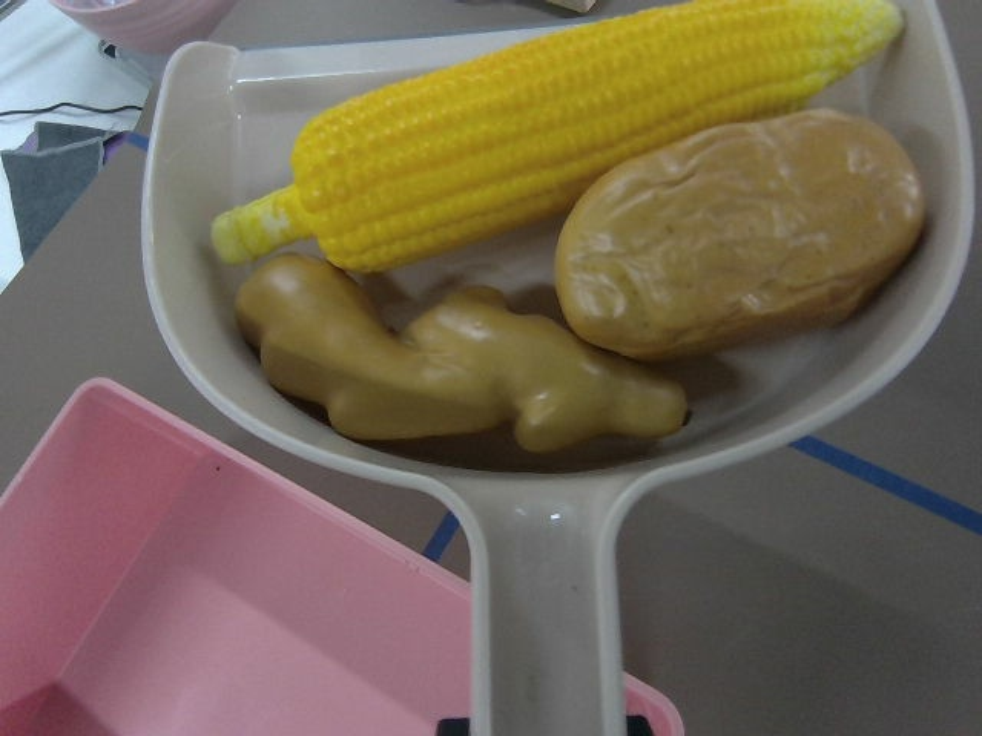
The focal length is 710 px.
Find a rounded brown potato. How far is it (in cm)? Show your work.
Position in the image: (738, 233)
Edges: (555, 275), (920, 192)
Size in pixels = √((920 - 555)² + (275 - 192)²) = 374 px
Physical size ≈ 8.3 cm
Distance = focal length × physical size / size in pixels = 710 × 8.3 / 374 = 15.8 cm
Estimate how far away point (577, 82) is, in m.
0.166
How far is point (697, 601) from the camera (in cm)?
35.5
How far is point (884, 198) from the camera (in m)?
0.157
